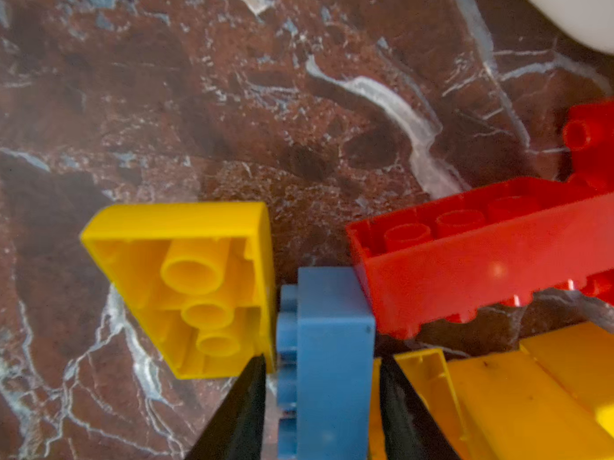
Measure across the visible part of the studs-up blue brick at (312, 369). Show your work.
Real size: about 2.5 cm
Edge pixels: (278, 369), (372, 369)
Size in the image = 372 - 278 = 94 px
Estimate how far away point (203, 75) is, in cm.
8.9
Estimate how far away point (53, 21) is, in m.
0.08
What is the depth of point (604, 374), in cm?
9.3
